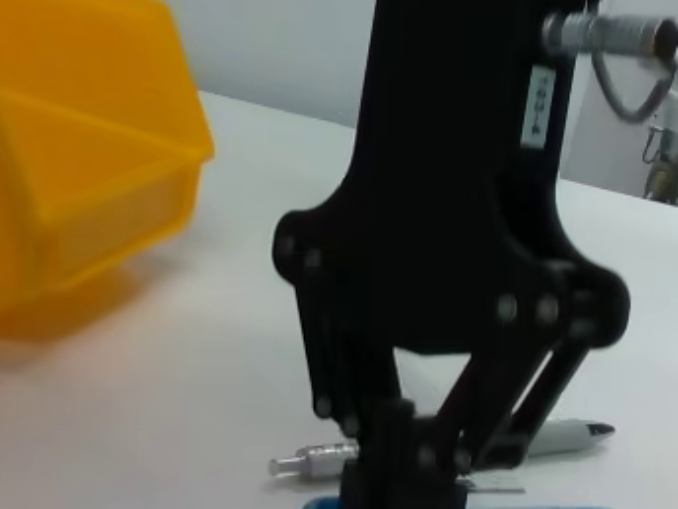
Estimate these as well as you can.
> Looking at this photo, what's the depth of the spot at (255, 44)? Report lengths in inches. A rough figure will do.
Close to 35 inches.
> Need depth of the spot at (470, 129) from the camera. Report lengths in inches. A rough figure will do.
11 inches, roughly.
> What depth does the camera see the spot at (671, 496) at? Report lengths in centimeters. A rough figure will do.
Close to 46 centimeters.
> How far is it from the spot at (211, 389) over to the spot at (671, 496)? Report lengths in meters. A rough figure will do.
Roughly 0.17 meters in a straight line.
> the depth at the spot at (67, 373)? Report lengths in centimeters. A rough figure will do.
About 45 centimeters from the camera.
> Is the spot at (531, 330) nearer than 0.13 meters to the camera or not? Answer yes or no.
no
